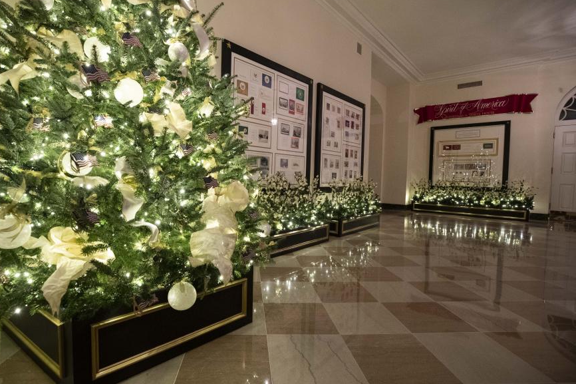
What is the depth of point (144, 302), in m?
1.222
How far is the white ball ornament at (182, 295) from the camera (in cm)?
121.4
